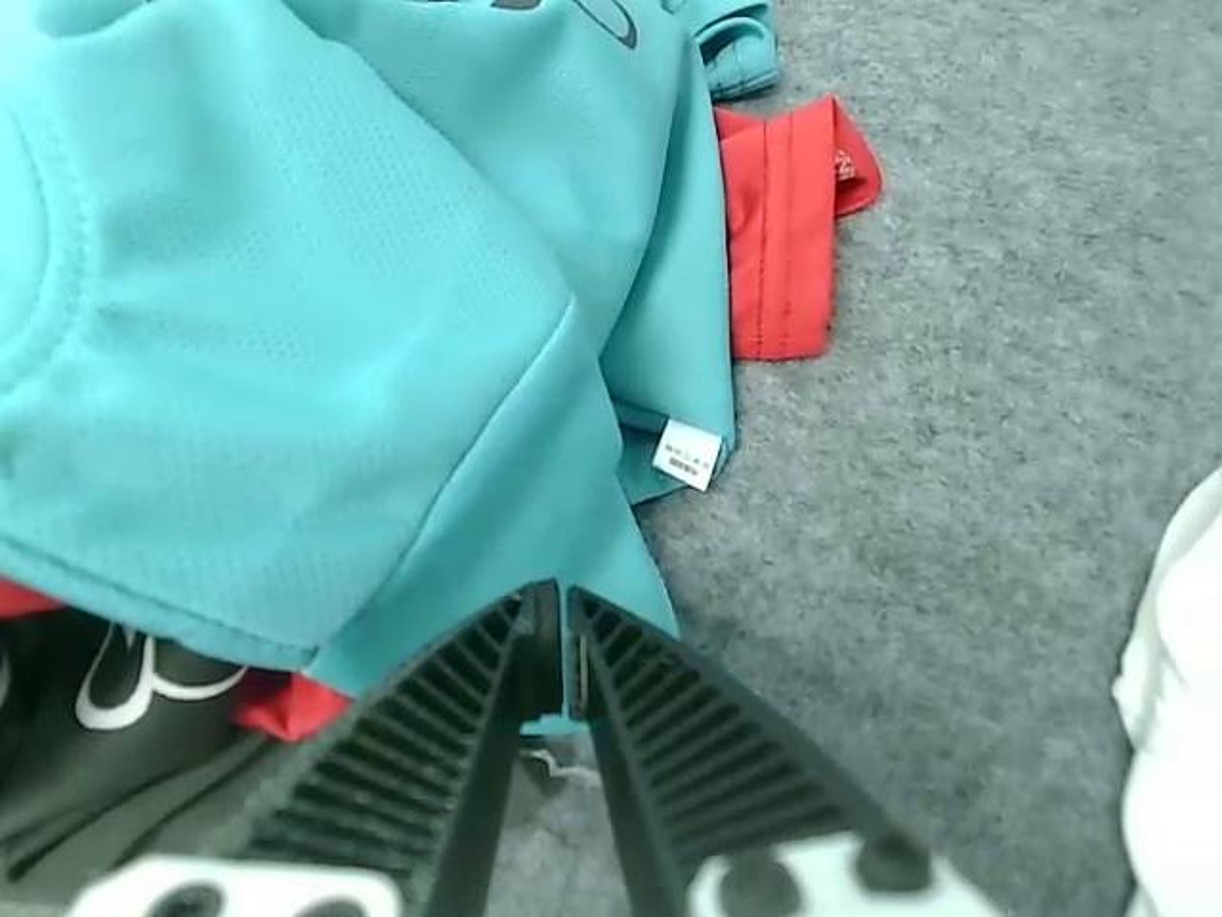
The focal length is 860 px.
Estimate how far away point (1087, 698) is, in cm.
19.1
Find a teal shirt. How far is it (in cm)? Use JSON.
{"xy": [363, 281], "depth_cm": 12.7}
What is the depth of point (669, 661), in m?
0.109
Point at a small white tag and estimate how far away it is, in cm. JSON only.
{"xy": [690, 449], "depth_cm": 19.3}
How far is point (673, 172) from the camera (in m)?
0.209
